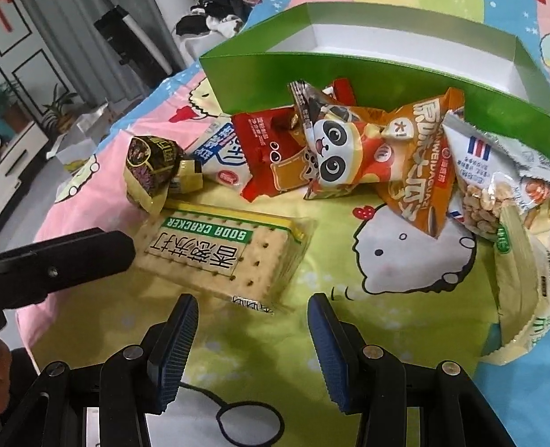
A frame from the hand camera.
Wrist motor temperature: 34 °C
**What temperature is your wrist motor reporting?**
34 °C

**For pixel (348, 19) and the green box at (368, 89), which is farther from the camera?**
It would be pixel (348, 19).

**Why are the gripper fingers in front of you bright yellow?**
They aren't yellow; the gripper fingers are black.

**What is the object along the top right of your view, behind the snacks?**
It is an open box with green sides and a white interior.

**How far away from the viewer does the soda cracker pack at (218, 256) sit?**
Roughly 14.3 centimetres from the viewpoint.

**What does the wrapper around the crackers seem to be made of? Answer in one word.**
Plastic

